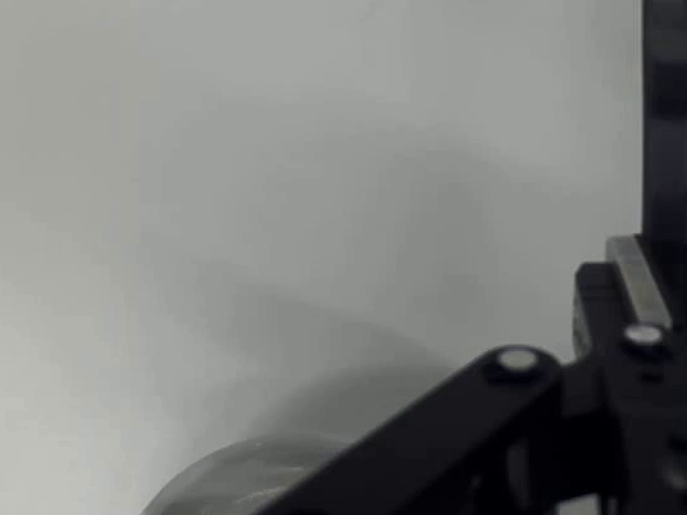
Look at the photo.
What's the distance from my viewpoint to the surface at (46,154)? Roughly 27.2 cm
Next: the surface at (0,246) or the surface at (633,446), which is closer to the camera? The surface at (633,446)
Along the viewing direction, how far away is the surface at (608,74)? Roughly 19.8 cm
